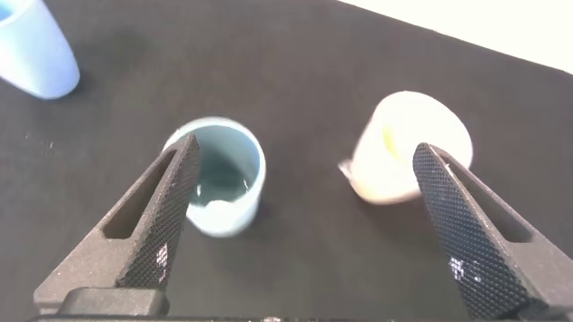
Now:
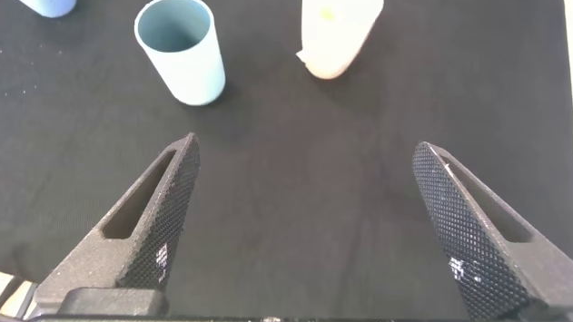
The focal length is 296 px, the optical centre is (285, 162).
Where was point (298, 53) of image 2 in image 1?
[342, 166]
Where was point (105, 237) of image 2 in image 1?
on the gripper
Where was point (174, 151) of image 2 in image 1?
on the gripper
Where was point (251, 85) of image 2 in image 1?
[287, 207]
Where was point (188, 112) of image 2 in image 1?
[208, 239]
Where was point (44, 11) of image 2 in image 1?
[38, 89]
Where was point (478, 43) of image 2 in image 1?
[535, 169]
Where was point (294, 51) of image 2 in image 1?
[338, 161]
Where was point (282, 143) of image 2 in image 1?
[324, 291]
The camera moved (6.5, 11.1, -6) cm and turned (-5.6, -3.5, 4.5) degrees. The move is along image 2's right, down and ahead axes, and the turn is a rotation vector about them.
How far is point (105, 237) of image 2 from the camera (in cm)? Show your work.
In image 1: it moves with the camera, so can't triangulate
Estimated depth ≈ 8.2 cm
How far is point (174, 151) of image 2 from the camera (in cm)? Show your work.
In image 1: it moves with the camera, so can't triangulate
Estimated depth ≈ 11.6 cm
